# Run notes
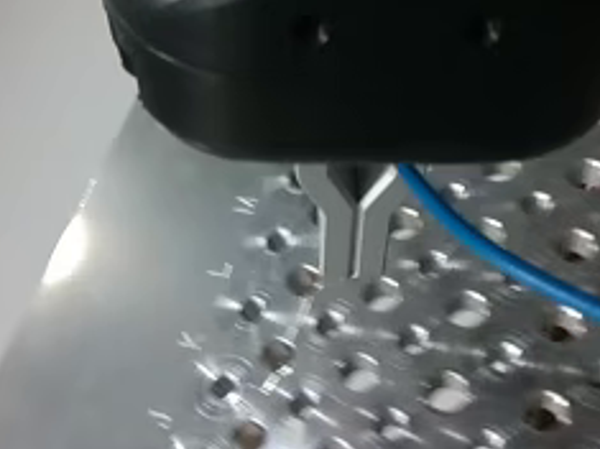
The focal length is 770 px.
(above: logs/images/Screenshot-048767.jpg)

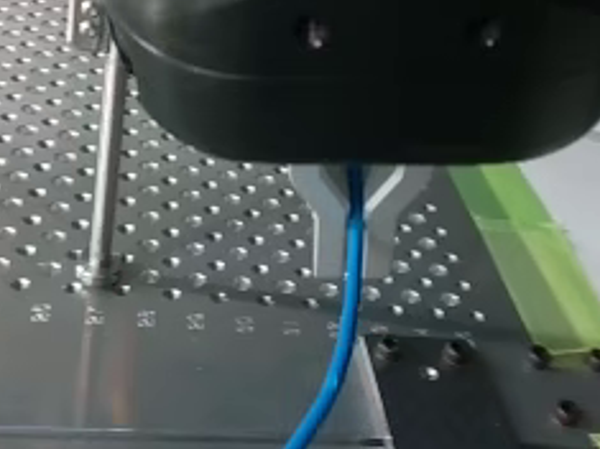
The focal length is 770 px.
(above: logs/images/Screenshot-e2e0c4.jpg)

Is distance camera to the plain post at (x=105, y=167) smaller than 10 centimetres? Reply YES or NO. NO
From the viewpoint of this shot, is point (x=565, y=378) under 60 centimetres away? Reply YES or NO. YES
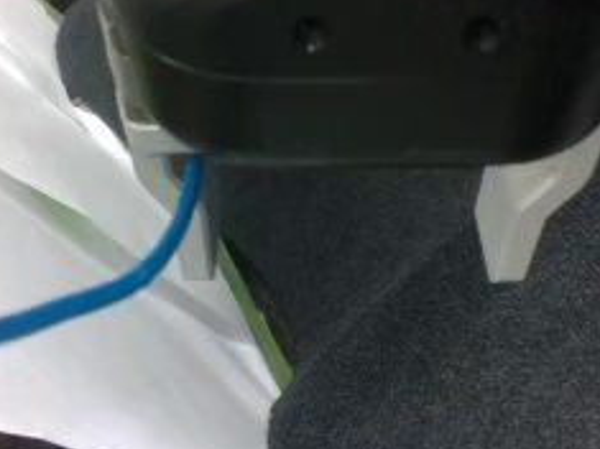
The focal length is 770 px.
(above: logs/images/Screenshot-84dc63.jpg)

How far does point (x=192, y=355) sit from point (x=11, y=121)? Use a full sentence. The estimated distance from point (x=192, y=355) to point (x=11, y=121) is 21.8 centimetres.
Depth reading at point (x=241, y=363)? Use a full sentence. Point (x=241, y=363) appears at a camera distance of 60.9 centimetres.
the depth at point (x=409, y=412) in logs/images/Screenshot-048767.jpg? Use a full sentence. Point (x=409, y=412) in logs/images/Screenshot-048767.jpg is at a depth of 16.9 centimetres.
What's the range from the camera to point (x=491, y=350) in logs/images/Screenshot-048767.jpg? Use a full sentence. The camera is separated from point (x=491, y=350) in logs/images/Screenshot-048767.jpg by 17.2 centimetres.
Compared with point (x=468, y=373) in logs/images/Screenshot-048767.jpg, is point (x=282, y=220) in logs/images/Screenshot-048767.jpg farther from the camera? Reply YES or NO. YES
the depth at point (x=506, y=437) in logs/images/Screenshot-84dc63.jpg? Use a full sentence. The z-distance from the camera to point (x=506, y=437) in logs/images/Screenshot-84dc63.jpg is 44.2 centimetres.
